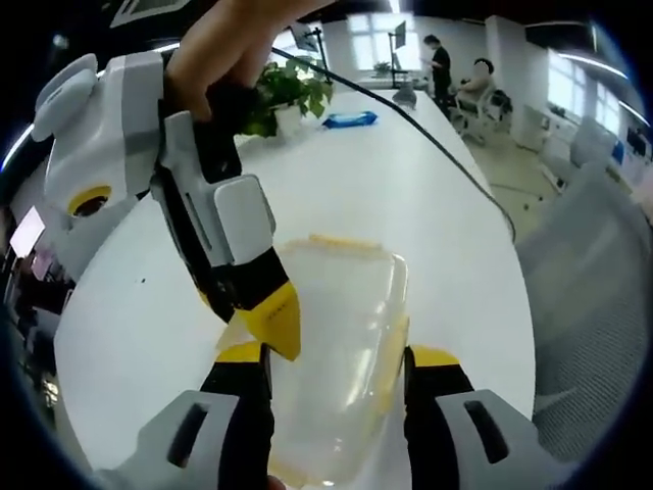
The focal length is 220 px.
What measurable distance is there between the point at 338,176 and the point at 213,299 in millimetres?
330

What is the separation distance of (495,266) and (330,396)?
0.227 meters

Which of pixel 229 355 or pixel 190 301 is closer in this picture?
pixel 229 355

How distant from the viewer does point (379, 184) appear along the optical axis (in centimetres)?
35.8

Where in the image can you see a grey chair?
(592,286)

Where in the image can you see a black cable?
(438, 144)

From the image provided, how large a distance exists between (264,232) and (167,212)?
0.077 metres

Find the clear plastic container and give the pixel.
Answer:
(342, 327)

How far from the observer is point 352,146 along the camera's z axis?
500 mm

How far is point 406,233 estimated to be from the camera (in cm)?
26.7

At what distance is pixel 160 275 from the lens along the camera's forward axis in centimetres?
29.0

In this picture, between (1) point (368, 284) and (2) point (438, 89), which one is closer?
(1) point (368, 284)

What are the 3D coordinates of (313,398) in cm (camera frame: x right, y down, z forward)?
(-1.7, 13.1, 15.1)

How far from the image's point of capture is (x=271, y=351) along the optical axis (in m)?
0.186

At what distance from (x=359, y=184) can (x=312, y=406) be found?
1.095 ft

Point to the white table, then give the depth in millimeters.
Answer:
[408,184], 346 millimeters

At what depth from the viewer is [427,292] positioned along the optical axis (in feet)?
0.672

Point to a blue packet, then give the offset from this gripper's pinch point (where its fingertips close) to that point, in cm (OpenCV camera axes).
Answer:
(347,120), offset (4.9, -45.5, 50.3)

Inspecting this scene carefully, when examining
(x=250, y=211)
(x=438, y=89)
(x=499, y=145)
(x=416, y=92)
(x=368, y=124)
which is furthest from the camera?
(x=499, y=145)

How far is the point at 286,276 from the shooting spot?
92 millimetres

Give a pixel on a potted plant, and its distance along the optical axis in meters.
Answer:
(286,97), 0.512 meters

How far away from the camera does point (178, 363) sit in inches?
7.01

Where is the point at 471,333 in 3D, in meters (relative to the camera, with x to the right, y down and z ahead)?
(0.132, 0.084, 0.163)
